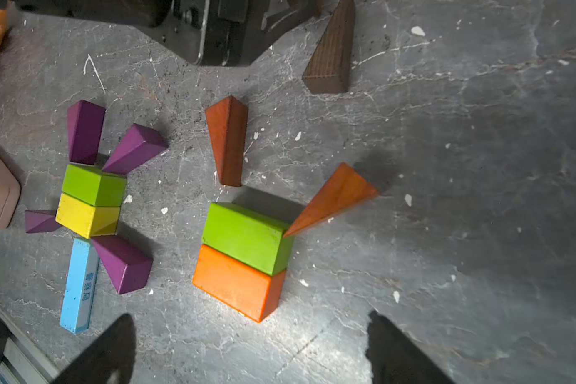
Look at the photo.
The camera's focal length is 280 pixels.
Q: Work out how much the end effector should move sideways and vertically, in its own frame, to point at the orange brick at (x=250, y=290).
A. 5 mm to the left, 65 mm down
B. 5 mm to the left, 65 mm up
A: A
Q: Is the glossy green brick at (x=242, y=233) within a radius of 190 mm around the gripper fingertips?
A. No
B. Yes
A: B
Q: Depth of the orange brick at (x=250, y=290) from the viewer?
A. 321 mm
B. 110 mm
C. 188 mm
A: C
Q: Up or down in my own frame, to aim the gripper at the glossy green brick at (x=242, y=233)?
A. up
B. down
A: B
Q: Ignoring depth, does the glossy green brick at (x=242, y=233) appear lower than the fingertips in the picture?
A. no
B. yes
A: A
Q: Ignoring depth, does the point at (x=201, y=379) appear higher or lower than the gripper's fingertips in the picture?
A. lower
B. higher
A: A
